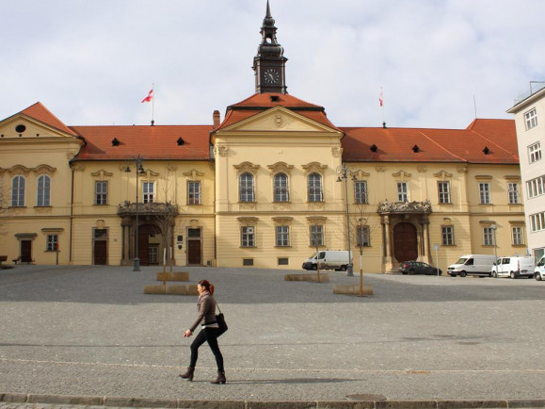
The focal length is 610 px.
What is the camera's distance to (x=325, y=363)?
11.3 meters

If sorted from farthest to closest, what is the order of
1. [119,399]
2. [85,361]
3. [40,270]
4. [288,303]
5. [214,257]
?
[214,257], [40,270], [288,303], [85,361], [119,399]

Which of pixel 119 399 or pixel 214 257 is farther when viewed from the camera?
pixel 214 257

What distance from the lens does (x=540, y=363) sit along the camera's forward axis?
460 inches

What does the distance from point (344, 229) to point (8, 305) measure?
3421cm

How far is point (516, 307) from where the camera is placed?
797 inches

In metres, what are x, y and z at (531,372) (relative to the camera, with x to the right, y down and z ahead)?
(4.45, 2.89, 10.73)

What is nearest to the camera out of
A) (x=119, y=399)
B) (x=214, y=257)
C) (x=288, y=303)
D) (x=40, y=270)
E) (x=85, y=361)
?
(x=119, y=399)

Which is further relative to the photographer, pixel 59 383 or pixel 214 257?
pixel 214 257

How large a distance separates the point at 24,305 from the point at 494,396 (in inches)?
532

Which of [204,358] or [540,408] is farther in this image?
[204,358]

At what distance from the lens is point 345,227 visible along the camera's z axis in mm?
48891

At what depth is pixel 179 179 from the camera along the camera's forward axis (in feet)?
164

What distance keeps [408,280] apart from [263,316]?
17099 mm

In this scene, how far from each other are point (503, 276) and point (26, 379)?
41.3 m

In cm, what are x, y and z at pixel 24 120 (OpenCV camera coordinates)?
(-2024, -687, 4921)

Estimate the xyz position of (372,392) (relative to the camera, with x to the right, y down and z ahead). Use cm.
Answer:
(144, 272, 895)

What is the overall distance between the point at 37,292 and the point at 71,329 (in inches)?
308

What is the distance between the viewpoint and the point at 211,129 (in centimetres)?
5501

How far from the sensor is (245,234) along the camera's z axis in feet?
158

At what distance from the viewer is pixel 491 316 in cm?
1808

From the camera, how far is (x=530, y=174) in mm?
47304

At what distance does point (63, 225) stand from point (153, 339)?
37.8 m
